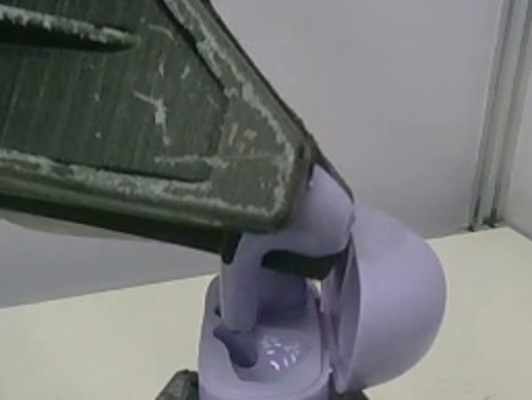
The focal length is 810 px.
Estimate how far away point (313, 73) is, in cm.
81.8
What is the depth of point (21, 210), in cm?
14.4
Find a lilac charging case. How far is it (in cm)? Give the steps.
Position in the image: (286, 340)
Edge pixels: (220, 278), (351, 390)
Size in the image = √((351 − 220)² + (390 − 278)²) = 172 px
Actual size ≈ 2.6 cm
Depth = focal length × actual size ÷ size in the image = 810 × 2.6 ÷ 172 = 12.2 cm
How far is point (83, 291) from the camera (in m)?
0.829
